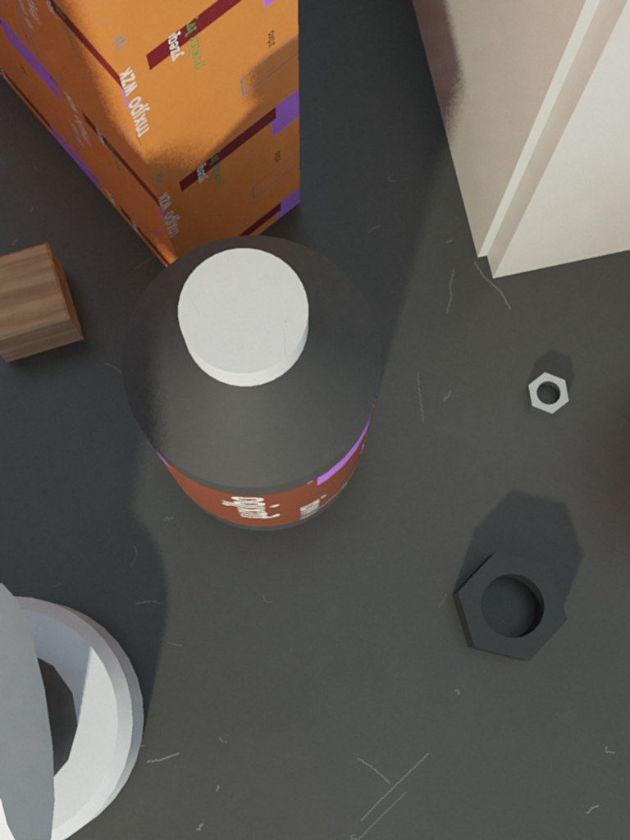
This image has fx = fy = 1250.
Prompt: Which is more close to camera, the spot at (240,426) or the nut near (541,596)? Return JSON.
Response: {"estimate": "spot at (240,426)"}

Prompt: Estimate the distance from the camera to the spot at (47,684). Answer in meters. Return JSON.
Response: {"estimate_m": 0.361}

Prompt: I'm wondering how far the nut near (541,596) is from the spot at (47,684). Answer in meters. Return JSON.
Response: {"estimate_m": 0.162}

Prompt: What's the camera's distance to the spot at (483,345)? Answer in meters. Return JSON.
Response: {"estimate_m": 0.446}

